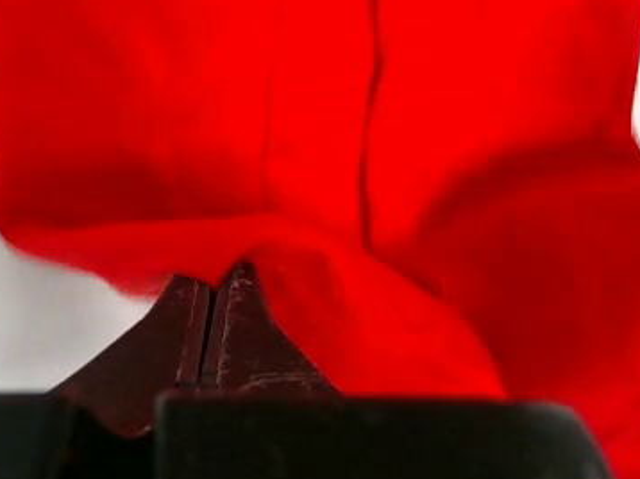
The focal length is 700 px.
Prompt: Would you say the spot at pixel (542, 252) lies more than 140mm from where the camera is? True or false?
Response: true

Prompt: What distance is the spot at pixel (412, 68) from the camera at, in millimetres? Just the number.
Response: 237

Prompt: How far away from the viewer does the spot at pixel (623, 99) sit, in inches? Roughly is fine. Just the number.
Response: 11

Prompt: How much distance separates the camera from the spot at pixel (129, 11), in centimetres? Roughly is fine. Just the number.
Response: 19

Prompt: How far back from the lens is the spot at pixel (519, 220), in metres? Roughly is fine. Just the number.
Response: 0.25

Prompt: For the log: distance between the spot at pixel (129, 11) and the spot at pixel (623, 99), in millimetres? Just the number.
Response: 192

